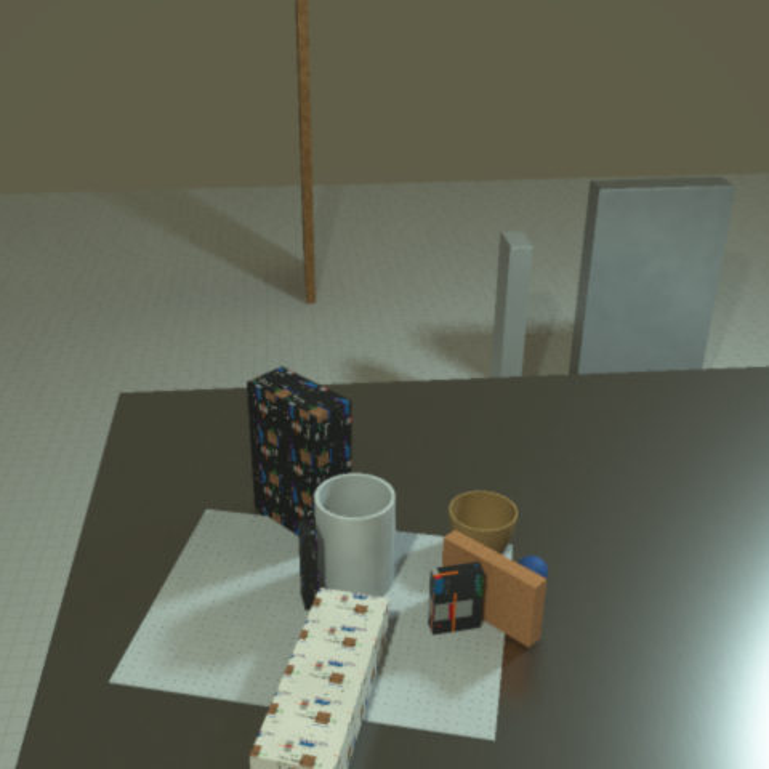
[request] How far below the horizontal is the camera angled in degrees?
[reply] 28°.
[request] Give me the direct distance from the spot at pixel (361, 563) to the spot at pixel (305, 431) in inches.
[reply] 6.9 inches.
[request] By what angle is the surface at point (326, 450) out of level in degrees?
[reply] 90°.
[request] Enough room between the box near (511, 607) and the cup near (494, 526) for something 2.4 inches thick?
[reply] No.
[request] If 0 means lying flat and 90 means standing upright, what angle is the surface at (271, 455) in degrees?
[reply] 90°.
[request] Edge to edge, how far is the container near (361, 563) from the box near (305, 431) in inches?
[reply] 1.1 inches.
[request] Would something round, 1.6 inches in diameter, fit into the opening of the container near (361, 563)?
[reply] Yes.
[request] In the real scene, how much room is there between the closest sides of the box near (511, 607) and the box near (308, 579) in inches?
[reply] 5.9 inches.
